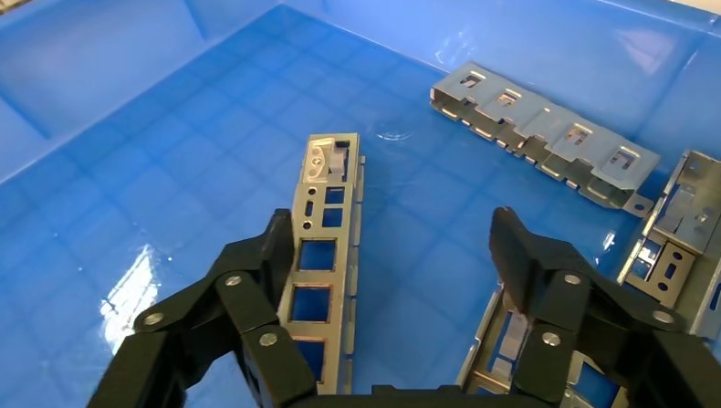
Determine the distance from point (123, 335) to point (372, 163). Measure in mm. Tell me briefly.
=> approx 147 millimetres
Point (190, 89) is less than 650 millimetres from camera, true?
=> Yes.
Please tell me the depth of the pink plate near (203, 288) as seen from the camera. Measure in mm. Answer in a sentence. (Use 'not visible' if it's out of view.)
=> not visible
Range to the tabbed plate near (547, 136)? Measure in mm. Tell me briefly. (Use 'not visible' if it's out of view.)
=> Somewhere near 195 millimetres.
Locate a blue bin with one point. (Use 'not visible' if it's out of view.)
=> (119, 58)
